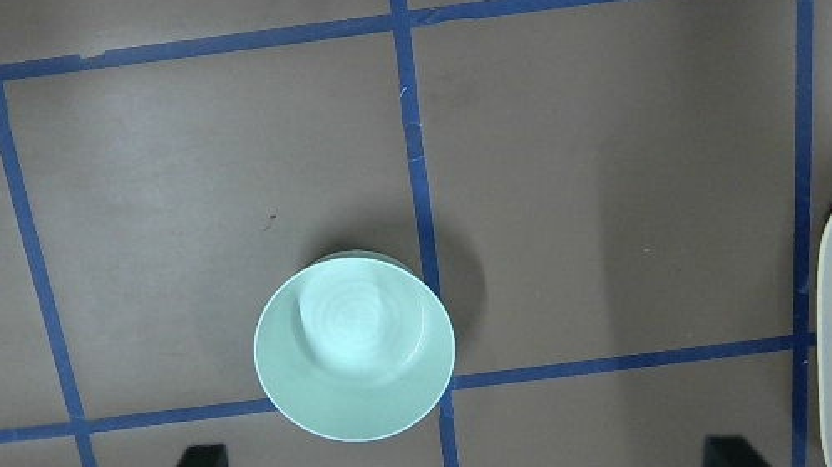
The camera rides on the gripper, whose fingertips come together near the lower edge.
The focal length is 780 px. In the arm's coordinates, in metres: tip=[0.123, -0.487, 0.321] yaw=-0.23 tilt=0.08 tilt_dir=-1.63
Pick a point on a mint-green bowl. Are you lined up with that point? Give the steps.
Mint-green bowl: pixel (354, 335)
Going straight down, the gripper lands at: (418, 175)
Error right in the picture ≈ -0.044 m
Error up in the picture ≈ -0.105 m
Picture right, in the arm's axes = (cos(yaw), sin(yaw)) = (cos(-0.23), sin(-0.23)) = (0.974, -0.228)
Picture up, in the arm's axes = (-sin(yaw), cos(yaw)) = (0.228, 0.974)
Move = error right · picture right + error up · picture up = -0.044 · (0.974, -0.228) + (-0.105) · (0.228, 0.974) = (-0.067, -0.092) m
Goal = tip + move = (0.123, -0.487) + (-0.067, -0.092) = (0.056, -0.579) m
Distance to move = √((-0.067)² + (-0.092)²) = 0.114 m
Lined up (within 0.02 m)? 0.114 ≥ 0.02, so no
